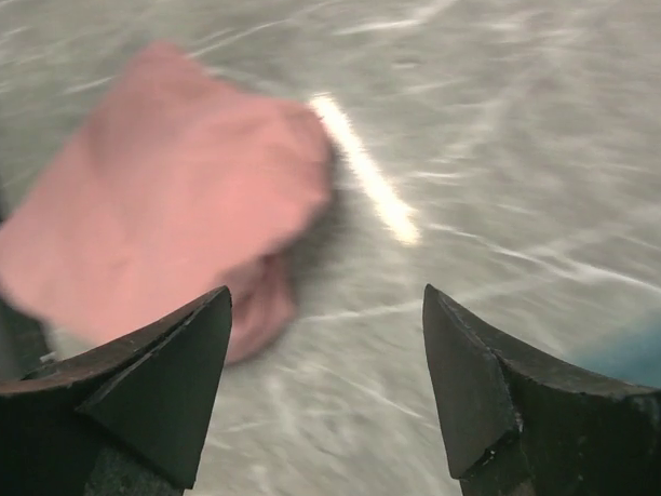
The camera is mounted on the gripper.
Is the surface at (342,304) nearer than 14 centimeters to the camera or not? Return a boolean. false
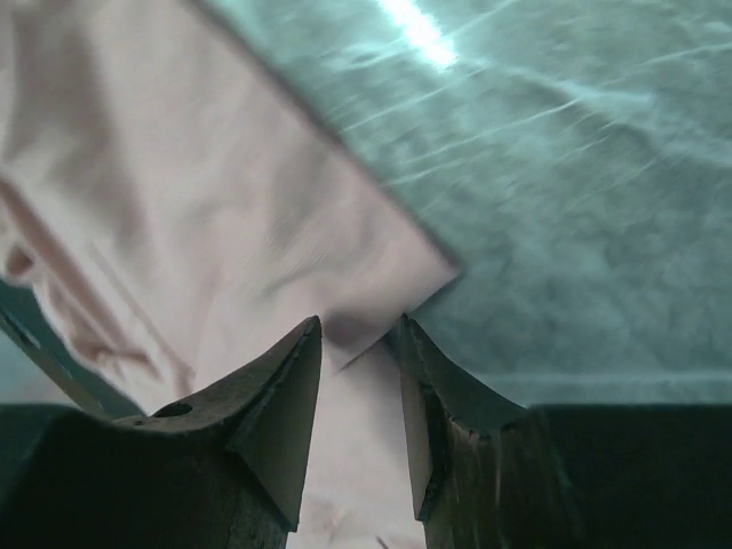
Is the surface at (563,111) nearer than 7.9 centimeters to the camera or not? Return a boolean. false
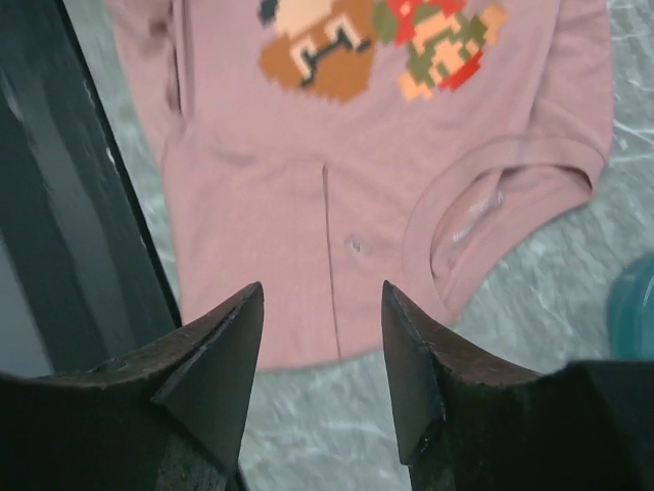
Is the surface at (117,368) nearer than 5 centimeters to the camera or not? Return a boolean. false
